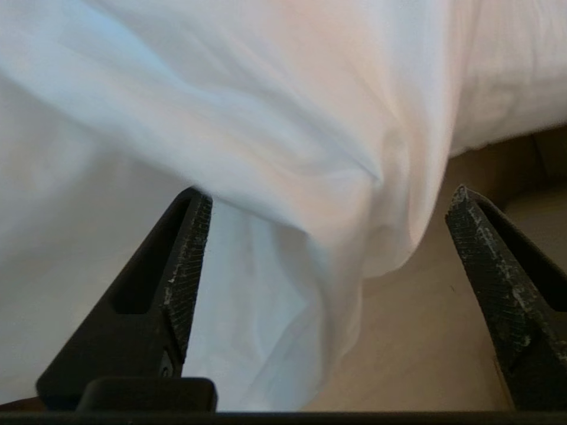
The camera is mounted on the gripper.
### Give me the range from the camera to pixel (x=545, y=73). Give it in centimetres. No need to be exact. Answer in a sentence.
Pixel (x=545, y=73) lies at roughly 36cm from the camera.

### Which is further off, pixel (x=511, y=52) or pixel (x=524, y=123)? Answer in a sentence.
Of pixel (x=511, y=52) and pixel (x=524, y=123), the more distant from the viewpoint is pixel (x=524, y=123).

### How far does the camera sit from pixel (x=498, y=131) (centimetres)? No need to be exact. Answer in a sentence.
By my estimate, pixel (x=498, y=131) is 42cm from the camera.

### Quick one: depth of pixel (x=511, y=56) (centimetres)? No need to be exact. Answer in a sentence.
The estimated depth of pixel (x=511, y=56) from the camera is 33cm.

